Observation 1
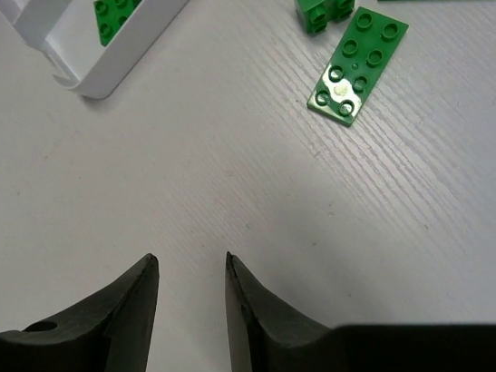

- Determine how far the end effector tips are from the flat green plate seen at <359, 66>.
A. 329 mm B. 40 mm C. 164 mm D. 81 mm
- C
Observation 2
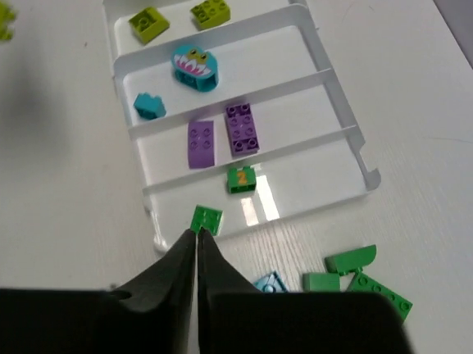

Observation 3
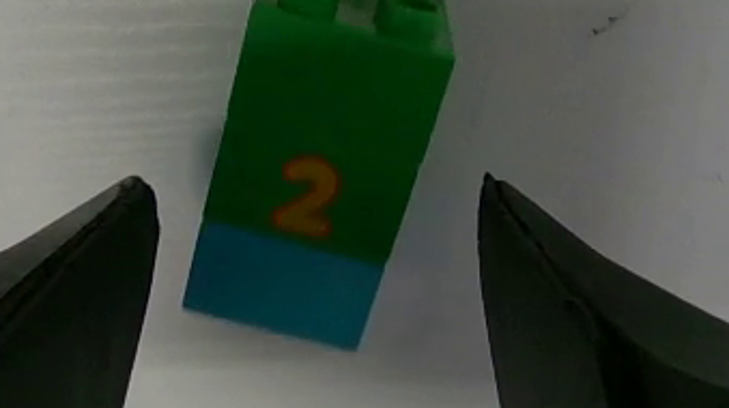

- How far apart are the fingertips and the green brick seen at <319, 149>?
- 17 mm
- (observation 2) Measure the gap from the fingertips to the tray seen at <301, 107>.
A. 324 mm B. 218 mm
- A
